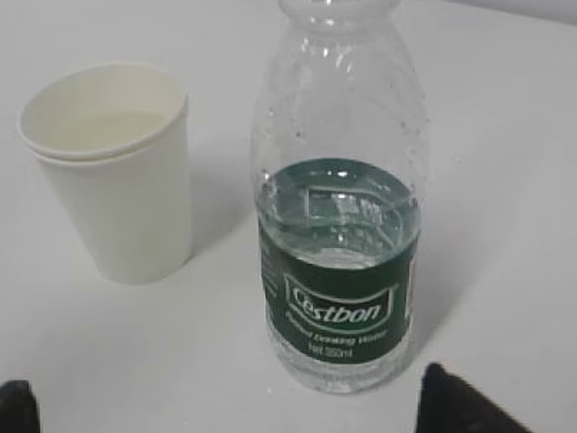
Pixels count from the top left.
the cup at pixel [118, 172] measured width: 6 cm.
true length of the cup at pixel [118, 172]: 10 cm.
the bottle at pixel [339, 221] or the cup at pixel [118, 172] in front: The bottle.
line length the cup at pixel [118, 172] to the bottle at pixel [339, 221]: 11 cm.
